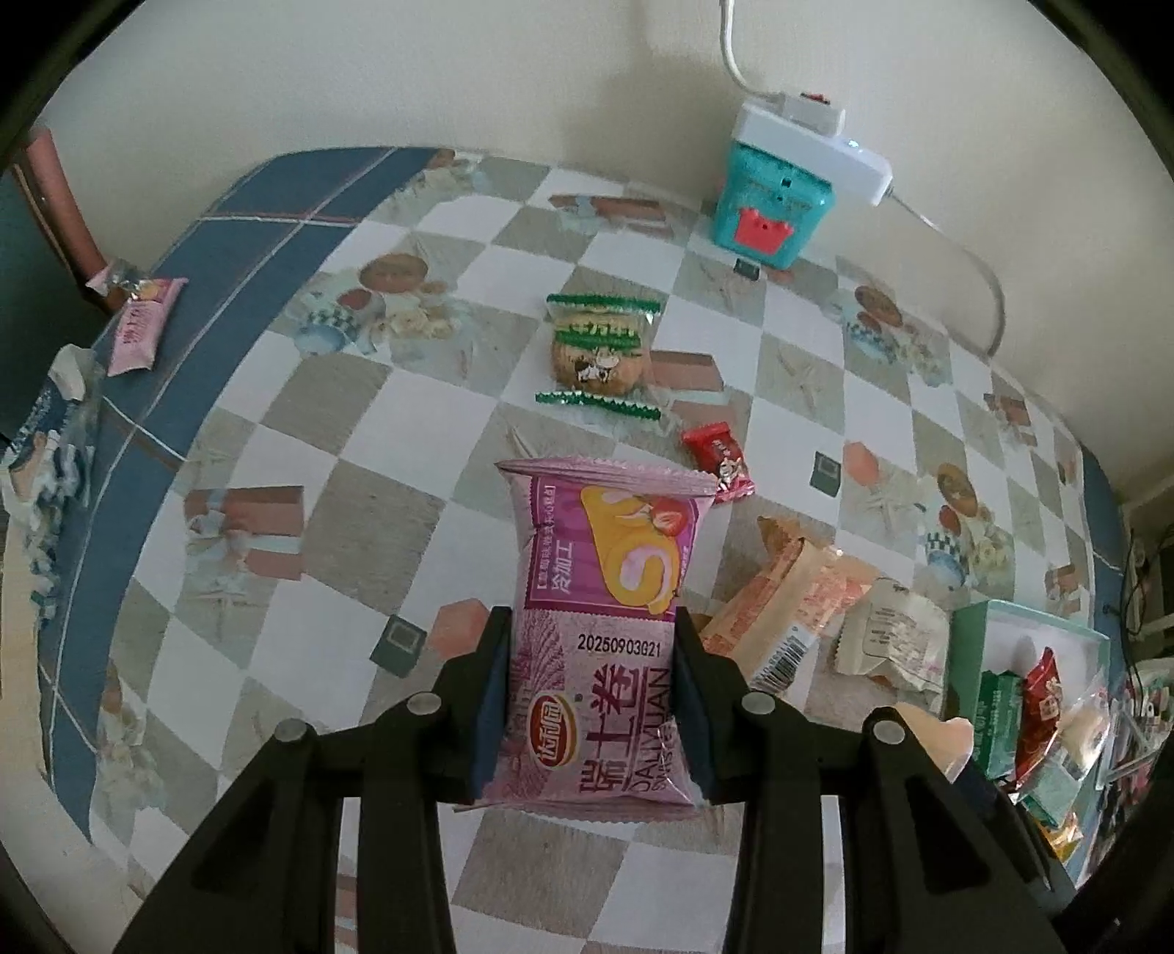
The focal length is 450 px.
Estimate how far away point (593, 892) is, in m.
0.149
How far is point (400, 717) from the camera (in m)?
0.071
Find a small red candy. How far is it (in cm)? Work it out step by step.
Pixel: (719, 456)
Endpoints: (700, 426), (742, 498)
Span in the image = √((742 - 700)² + (498 - 426)²) = 83 px
Actual span ≈ 4.3 cm
Depth = focal length × actual span / span in the image = 450 × 4.3 / 83 = 23.3 cm
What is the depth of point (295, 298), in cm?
24.6
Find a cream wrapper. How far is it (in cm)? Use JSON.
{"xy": [891, 638], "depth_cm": 18.7}
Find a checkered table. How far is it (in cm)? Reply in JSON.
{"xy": [454, 244], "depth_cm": 27.4}
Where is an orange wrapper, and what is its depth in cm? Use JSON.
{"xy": [778, 607], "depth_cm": 16.6}
